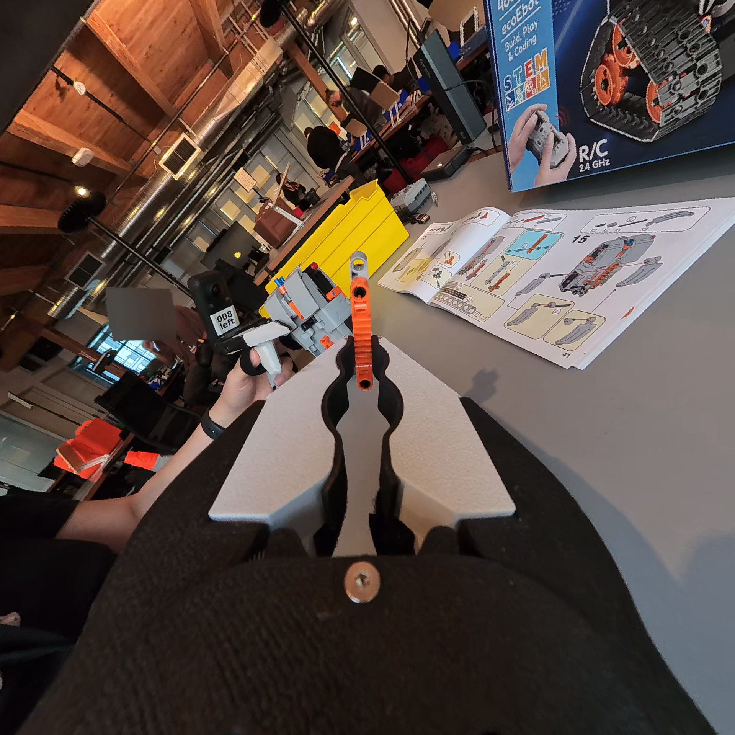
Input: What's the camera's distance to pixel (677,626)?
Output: That's 9.7 cm.
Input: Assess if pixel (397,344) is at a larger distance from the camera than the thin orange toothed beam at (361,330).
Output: yes
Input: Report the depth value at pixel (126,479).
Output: Close to 245.7 cm.
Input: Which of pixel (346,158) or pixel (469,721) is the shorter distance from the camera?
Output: I'd say pixel (469,721).
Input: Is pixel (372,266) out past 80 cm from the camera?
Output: no
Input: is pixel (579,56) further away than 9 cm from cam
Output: yes
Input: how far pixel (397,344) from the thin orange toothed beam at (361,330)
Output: About 20.1 cm.
